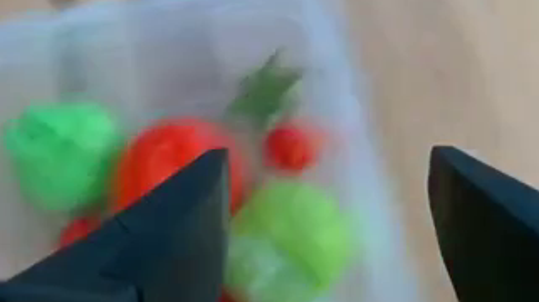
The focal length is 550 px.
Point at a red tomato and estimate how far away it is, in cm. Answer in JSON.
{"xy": [293, 141], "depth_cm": 26.5}
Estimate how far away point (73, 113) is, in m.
0.23
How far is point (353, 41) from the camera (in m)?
0.29
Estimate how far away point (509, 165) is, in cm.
26.5
